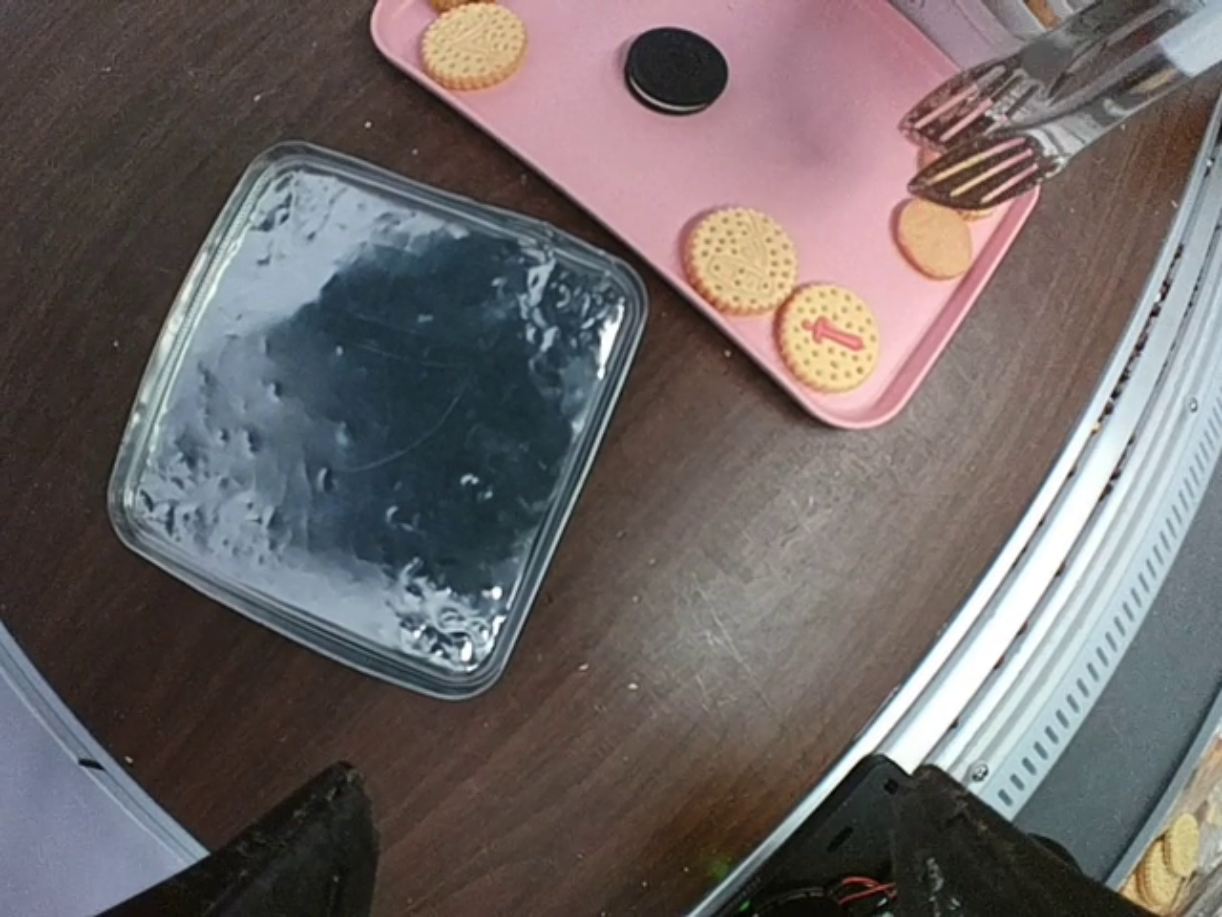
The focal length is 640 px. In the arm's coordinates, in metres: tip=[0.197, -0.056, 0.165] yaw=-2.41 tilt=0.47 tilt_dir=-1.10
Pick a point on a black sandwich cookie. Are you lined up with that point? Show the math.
Black sandwich cookie: pixel (676, 71)
Spot straight below the gripper: (582, 624)
Offset right in the image ≈ 0.037 m
Offset up in the image ≈ 0.239 m
Image right, in the arm's axes = (cos(yaw), sin(yaw)) = (cos(-2.41), sin(-2.41)) = (-0.744, -0.668)
Image up, in the arm's axes = (-sin(yaw), cos(yaw)) = (0.668, -0.744)
Move = offset right × image right + offset up × image up = 0.037 × (-0.744, -0.668) + 0.239 × (0.668, -0.744) = (0.132, -0.203) m
New position = tip + move = (0.197, -0.056) + (0.132, -0.203) = (0.329, -0.259) m
Distance to move = √(0.132² + (-0.203)²) = 0.242 m
Lined up (within 0.02 m)? 0.242 ≥ 0.02, so no
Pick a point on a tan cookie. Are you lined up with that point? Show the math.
Tan cookie: pixel (825, 325)
Spot straight below the gripper: (582, 624)
Offset right in the image ≈ 0.102 m
Offset up in the image ≈ 0.124 m
Image right, in the arm's axes = (cos(yaw), sin(yaw)) = (cos(-2.41), sin(-2.41)) = (-0.744, -0.668)
Image up, in the arm's axes = (-sin(yaw), cos(yaw)) = (0.668, -0.744)
Move = offset right × image right + offset up × image up = 0.102 × (-0.744, -0.668) + 0.124 × (0.668, -0.744) = (0.007, -0.160) m
New position = tip + move = (0.197, -0.056) + (0.007, -0.160) = (0.204, -0.216) m
Distance to move = √(0.007² + (-0.160)²) = 0.160 m
Lined up (within 0.02 m)? 0.160 ≥ 0.02, so no
